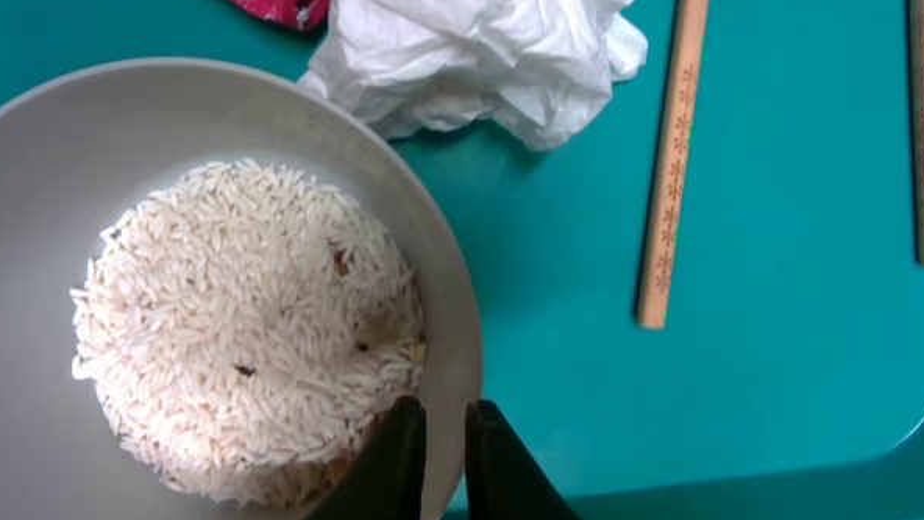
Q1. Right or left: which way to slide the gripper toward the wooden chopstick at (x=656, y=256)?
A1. right

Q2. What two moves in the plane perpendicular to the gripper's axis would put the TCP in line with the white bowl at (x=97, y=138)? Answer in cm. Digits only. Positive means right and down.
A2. (-7.5, -4.5)

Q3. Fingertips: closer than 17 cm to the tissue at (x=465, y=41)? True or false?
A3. true

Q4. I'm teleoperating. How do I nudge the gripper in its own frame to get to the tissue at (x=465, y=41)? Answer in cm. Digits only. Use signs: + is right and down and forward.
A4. (0.4, -6.5, 2.8)

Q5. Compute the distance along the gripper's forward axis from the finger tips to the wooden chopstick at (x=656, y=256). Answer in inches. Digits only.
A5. 2.1

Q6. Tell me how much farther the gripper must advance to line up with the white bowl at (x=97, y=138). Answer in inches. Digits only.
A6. 1.4

